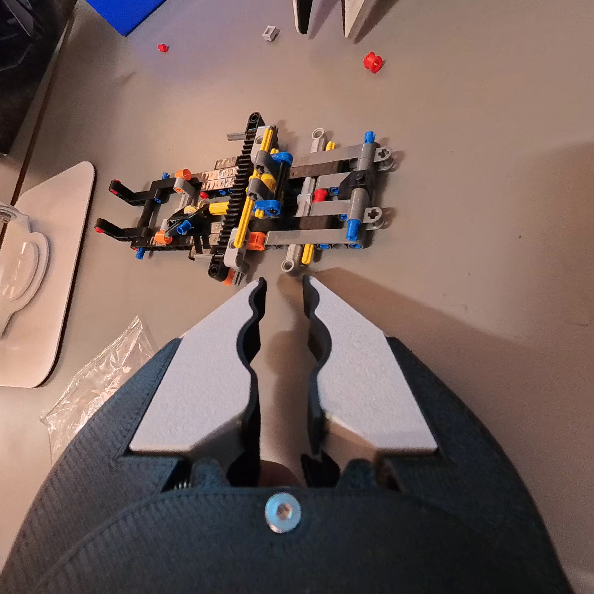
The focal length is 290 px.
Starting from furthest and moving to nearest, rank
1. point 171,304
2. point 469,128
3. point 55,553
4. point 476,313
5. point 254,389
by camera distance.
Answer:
point 171,304, point 469,128, point 476,313, point 254,389, point 55,553

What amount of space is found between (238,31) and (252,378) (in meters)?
0.294

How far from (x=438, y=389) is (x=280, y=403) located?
8.7cm

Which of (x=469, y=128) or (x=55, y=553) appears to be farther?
(x=469, y=128)

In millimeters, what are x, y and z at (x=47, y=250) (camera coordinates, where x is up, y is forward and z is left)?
(45, 278, 245)

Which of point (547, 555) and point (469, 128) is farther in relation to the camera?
point (469, 128)

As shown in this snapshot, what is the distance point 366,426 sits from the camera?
6.6 cm

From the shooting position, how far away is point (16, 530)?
0.202m

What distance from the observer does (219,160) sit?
215 millimetres

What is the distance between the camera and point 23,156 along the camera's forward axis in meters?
0.392

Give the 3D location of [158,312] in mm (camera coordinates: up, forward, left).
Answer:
(-12, 199, 97)

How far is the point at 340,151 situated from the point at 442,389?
13.1 centimetres

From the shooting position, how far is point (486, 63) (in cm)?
14.8

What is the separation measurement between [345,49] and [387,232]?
0.130 m

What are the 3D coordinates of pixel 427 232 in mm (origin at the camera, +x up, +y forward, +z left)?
(29, 138, -60)

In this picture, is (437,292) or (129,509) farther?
(437,292)

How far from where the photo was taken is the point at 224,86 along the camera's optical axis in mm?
235

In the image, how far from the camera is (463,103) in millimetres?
148

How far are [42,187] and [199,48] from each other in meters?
0.236

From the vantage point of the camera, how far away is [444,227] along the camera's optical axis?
135mm

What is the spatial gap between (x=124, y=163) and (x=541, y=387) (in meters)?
0.337

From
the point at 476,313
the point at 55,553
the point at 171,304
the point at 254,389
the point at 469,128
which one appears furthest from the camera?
the point at 171,304

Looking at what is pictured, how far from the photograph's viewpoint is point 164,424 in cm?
6.5
